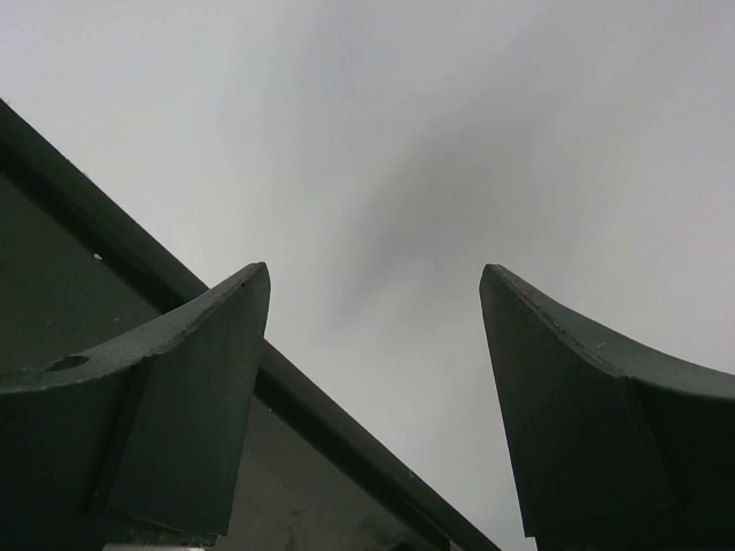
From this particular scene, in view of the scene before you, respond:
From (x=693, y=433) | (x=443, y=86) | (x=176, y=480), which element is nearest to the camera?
(x=693, y=433)

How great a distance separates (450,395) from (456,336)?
39mm

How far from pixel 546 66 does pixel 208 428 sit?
0.252 m

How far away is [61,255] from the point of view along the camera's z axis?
29.5cm

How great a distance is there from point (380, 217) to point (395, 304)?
0.054 meters

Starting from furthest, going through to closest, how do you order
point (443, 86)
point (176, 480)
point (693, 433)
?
1. point (443, 86)
2. point (176, 480)
3. point (693, 433)

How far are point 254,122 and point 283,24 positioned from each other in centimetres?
5.8

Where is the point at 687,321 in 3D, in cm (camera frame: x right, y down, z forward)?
(18.7, 2.6, 26.4)

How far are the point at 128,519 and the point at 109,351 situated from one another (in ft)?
0.091

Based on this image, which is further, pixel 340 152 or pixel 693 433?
pixel 340 152

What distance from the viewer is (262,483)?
12.05 inches

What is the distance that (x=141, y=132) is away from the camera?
27.8 cm

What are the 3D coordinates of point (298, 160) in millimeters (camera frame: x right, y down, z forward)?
(-45, -71, 271)

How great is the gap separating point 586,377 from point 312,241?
0.217 m

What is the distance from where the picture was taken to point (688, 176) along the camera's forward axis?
0.251 metres

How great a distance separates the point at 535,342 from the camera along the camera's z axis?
0.102m

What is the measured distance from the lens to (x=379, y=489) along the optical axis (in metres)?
0.303

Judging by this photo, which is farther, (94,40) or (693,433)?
(94,40)

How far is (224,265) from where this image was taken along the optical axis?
0.939ft

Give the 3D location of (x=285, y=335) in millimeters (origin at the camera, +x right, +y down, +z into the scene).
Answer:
(-56, 37, 290)

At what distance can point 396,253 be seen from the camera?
274 mm

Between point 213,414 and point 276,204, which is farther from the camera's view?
point 276,204

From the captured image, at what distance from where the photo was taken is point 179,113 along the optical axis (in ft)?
0.897
